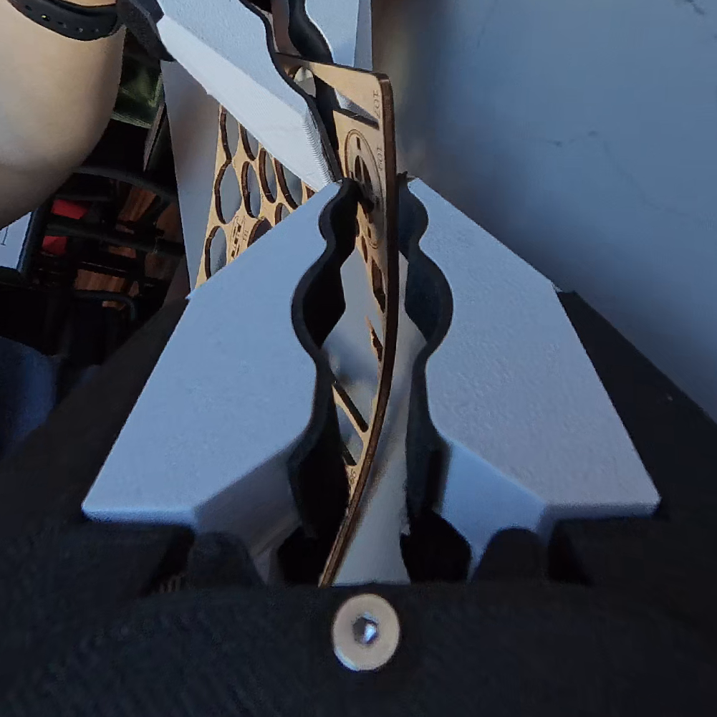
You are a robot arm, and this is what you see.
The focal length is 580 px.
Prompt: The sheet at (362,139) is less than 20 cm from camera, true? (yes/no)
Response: Yes.

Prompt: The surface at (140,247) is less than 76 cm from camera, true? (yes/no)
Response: No.

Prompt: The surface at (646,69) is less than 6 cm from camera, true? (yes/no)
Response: No.

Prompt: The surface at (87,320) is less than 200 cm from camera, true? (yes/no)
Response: Yes.

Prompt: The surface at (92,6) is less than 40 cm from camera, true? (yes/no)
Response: Yes.

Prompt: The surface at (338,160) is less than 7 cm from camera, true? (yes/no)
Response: No.

